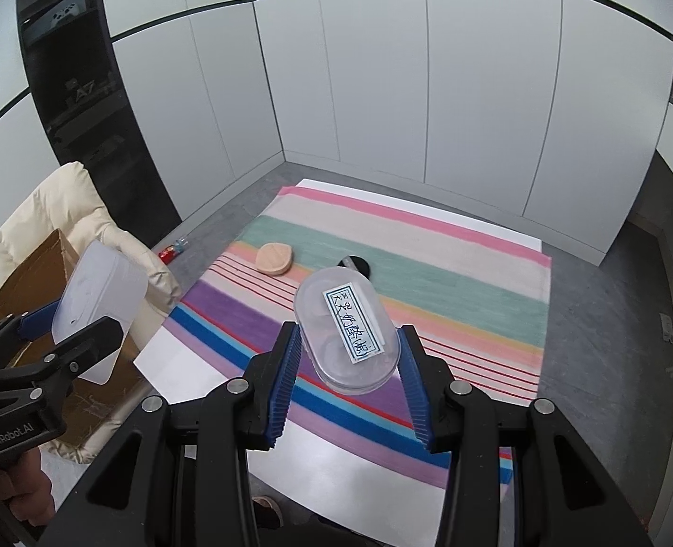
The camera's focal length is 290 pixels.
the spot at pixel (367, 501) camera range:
256 millimetres.
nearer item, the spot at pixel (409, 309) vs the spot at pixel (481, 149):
The spot at pixel (409, 309).
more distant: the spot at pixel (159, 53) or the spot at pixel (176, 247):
The spot at pixel (176, 247).
